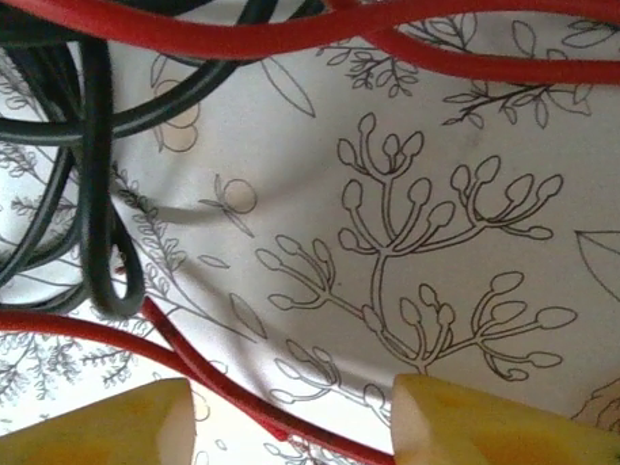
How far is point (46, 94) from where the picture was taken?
0.319 feet

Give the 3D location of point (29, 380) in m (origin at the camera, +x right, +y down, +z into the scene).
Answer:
(-0.074, 0.039, 0.138)

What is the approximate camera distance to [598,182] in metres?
0.08

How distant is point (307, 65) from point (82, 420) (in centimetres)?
6.3

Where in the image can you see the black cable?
[97,147]

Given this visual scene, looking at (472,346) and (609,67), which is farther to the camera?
(472,346)

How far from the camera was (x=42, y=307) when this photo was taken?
0.12 m

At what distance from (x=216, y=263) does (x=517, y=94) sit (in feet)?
0.20

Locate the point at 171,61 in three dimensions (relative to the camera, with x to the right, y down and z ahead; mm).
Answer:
(-25, -30, 91)

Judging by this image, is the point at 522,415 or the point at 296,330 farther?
the point at 296,330

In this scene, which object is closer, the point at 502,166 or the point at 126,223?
the point at 502,166

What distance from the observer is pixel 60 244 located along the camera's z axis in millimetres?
115

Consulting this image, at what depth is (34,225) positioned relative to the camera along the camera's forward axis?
109 mm

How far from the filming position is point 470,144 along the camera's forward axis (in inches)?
3.25

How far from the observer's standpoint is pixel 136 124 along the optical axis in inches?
2.95

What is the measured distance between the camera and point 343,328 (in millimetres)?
103

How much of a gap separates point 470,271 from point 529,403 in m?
0.03

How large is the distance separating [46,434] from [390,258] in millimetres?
59
